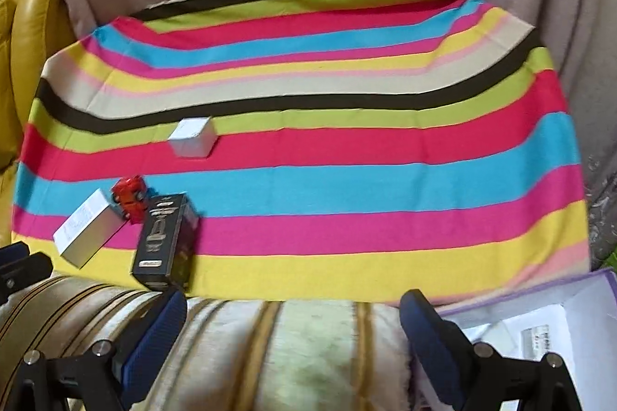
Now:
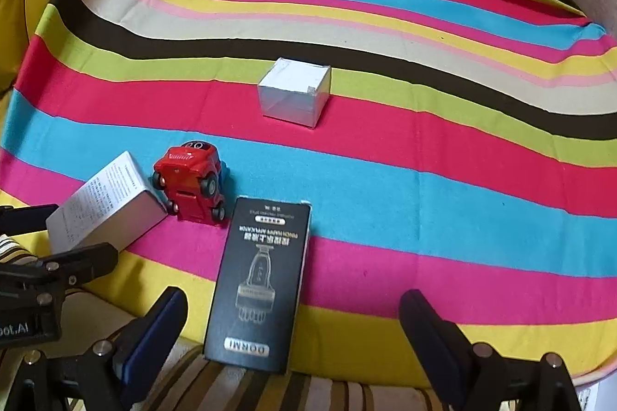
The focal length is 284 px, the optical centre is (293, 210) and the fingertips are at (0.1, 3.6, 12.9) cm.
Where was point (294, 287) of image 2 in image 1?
[174, 231]
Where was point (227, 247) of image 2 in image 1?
[145, 220]
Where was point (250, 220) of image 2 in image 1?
[155, 206]
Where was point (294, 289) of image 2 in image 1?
[174, 231]
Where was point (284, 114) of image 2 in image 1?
[188, 154]
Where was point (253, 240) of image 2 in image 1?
[156, 214]
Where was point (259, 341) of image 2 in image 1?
[156, 259]
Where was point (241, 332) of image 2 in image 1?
[148, 257]
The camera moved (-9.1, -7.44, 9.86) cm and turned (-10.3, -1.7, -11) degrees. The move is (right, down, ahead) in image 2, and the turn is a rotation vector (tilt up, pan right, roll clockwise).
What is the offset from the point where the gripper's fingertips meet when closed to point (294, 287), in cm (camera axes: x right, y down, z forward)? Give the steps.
In image 1: (174, 231)
Lens distortion: small
With the camera's turn undone = (174, 231) rotated by (10.3, 1.7, 11) degrees = (186, 158)
Disparity in y = 158 - 287 = -129 px
Pixels from centre = 158 - 210 = -52 px
Depth = (focal length * move down - pixels from centre * move ahead) / disparity = (284 * (-7.44) - (-52) * 9.86) / (-129) = (-2112.96 - (-512.72)) / (-129) = -1600.24 / (-129) = 12.4 cm
Right of the camera = (x - centre x) * depth / focal length = (294 - 293) * 12.4 / 284 = 0.0 cm
Down from the camera = (y - centre y) * depth / focal length = (287 - 210) * 12.4 / 284 = 3.4 cm
From the fingertips = (right, down, depth) - fingertips = (0.0, 3.4, 12.4) - (0.1, 3.6, 12.9) = (-0.1, -0.2, -0.5) cm
Would closing now pinch that exact spot? yes
